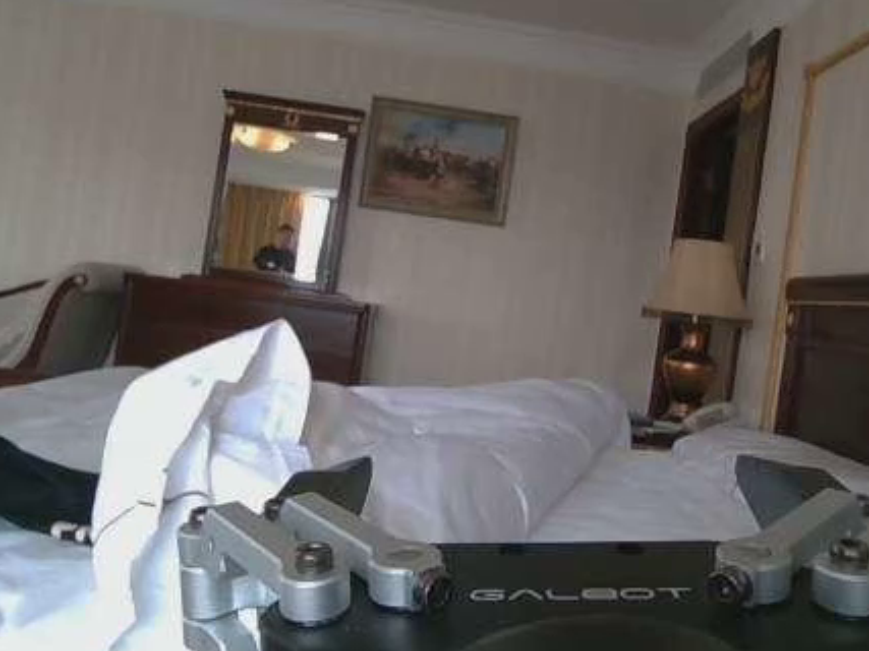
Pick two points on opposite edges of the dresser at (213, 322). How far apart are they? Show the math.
Physical size ≈ 115.4 cm
Edges: (123, 315), (367, 336)
Apparent size = √((367 − 123)² + (336 − 315)²) = 245 px
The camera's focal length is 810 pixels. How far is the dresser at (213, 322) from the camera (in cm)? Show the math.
Depth = focal length × physical size ÷ apparent size = 810 × 115.4 ÷ 245 = 381.5 cm
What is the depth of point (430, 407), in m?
1.516
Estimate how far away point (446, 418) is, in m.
1.496
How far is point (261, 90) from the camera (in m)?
4.332
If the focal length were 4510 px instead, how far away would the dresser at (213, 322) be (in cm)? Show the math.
Depth = focal length × physical size ÷ apparent size = 4510 × 115.4 ÷ 245 = 2124.3 cm
